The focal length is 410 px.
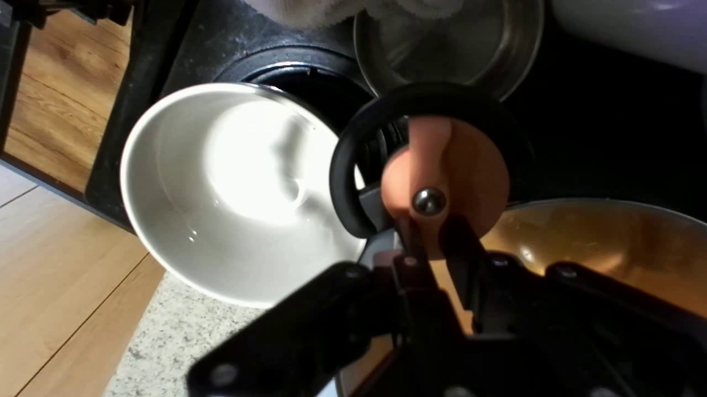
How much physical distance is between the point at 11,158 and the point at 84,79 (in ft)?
1.470

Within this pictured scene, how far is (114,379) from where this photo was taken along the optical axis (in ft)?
1.821

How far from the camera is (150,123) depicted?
0.231 meters

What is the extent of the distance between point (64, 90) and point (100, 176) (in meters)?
1.196

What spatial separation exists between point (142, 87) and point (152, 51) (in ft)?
0.099

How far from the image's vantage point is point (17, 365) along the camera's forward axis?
901 mm

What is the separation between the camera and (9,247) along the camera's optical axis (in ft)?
3.729

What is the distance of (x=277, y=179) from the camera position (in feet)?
1.039

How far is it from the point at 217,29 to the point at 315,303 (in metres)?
0.251

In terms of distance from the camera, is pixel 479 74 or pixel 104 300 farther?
pixel 104 300

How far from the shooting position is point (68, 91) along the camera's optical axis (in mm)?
1264

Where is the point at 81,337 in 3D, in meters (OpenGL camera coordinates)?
(-0.696, -0.348, -1.024)

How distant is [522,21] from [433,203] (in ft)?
0.542

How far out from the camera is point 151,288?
125.1 centimetres

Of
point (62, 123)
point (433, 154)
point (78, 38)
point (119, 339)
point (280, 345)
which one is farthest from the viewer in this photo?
point (62, 123)

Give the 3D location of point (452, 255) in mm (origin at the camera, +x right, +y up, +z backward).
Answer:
(36, -22, -156)

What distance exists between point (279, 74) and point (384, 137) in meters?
0.090

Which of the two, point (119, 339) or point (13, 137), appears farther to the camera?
point (13, 137)

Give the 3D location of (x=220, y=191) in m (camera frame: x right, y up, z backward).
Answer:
(-0.107, 0.007, -0.317)

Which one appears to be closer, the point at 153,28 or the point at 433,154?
the point at 433,154

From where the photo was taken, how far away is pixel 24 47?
3.984ft

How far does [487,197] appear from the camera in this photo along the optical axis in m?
0.164

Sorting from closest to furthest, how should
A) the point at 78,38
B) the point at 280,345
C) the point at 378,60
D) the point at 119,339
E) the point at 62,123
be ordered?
1. the point at 280,345
2. the point at 378,60
3. the point at 119,339
4. the point at 78,38
5. the point at 62,123
